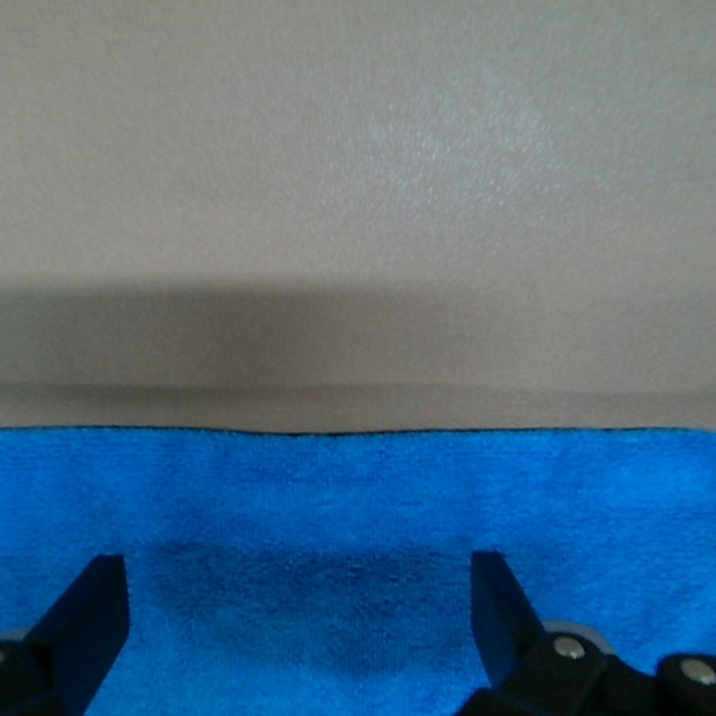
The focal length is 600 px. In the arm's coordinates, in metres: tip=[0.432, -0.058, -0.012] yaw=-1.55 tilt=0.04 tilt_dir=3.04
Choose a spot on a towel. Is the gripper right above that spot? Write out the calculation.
Towel: at (298, 561)
Going straight down, the gripper lands at: (299, 566)
Offset right in the picture ≈ 0.000 m
Offset up in the picture ≈ 0.005 m
Picture right, in the arm's axes = (cos(yaw), sin(yaw)) = (cos(-1.55), sin(-1.55)) = (0.021, -1.000)
Picture up, in the arm's axes = (-sin(yaw), cos(yaw)) = (1.000, 0.021)
Move = offset right × picture right + offset up × picture up = 0.000 × (0.021, -1.000) + 0.005 × (1.000, 0.021) = (0.005, 0.000) m
Target = tip + move = (0.432, -0.058) + (0.005, 0.000) = (0.437, -0.058) m
Distance to move = √(0.005² + 0.000²) = 0.005 m
Lined up (within 0.02 m)? 0.005 < 0.02, so yes
